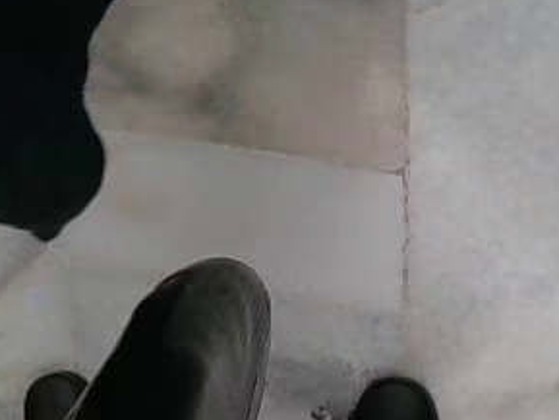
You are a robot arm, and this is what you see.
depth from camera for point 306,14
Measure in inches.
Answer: 25.6 inches
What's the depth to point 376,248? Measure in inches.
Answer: 24.6 inches
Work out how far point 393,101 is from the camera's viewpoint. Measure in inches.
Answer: 24.9 inches
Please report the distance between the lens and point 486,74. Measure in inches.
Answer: 24.4 inches
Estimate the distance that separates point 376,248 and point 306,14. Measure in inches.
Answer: 7.9 inches
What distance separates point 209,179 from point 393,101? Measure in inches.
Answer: 6.4 inches
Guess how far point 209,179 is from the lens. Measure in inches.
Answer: 25.7 inches
